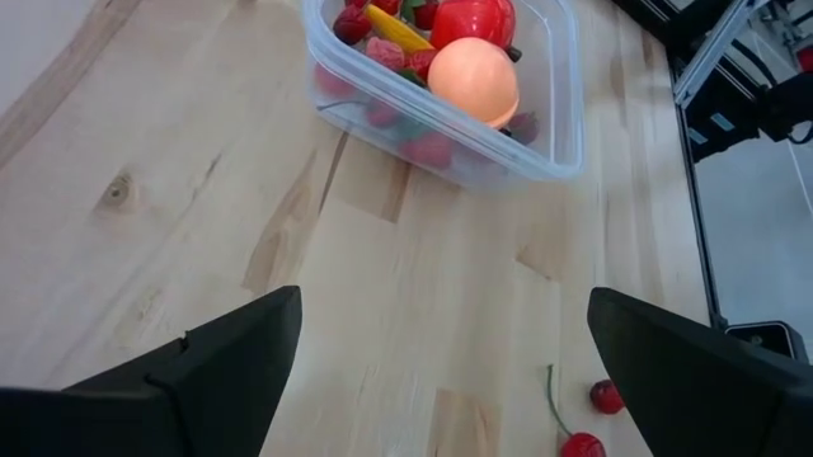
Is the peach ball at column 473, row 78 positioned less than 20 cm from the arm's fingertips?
Yes.

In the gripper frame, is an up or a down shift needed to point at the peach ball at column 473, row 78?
Up.

